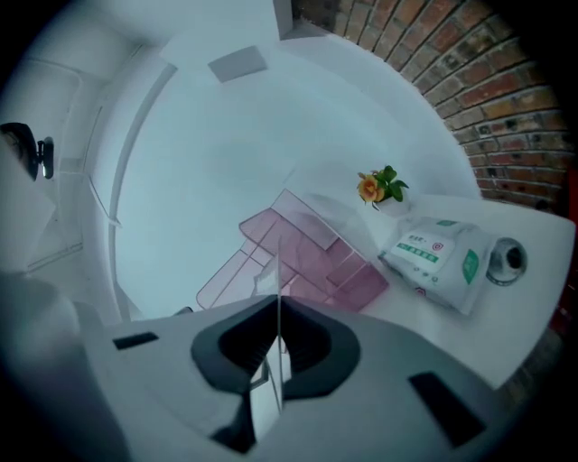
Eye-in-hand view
Input: how far away is the spot at pixel (225, 229) from the camera in this shot
(in mm)
Output: ~605 mm.
Input: How far into the scene is the spot at pixel (373, 302), counting from the camera? (in mm)
Output: ~218 mm.
Input: What's the as-the-crow-flies distance from the spot at pixel (354, 178) to the spot at pixel (216, 197)? (in mm)
Output: ~592 mm.
Input: How far is the spot at pixel (340, 227) from the spot at pixel (225, 229)? (in mm)
Output: ~513 mm.
Input: How far does the spot at pixel (340, 227) lie from the point of view of this shot? (in mm)
Output: ~543 mm.
Input: Is the spot at pixel (216, 197) or is the spot at pixel (354, 178) the farther one from the camera?
Output: The spot at pixel (216, 197).
Input: distance from camera to the spot at pixel (349, 199)? (in mm)
Output: ~509 mm.
